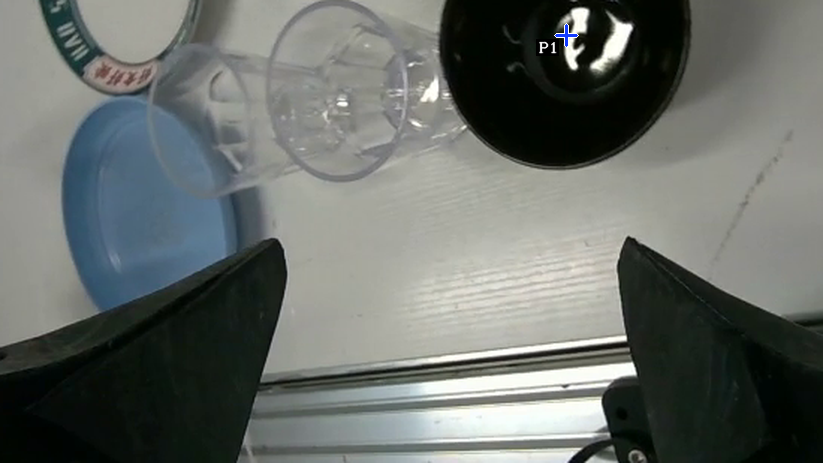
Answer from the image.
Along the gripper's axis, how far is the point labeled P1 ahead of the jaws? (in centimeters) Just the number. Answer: 16.6
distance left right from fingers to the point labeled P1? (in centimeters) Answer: right: 5.2
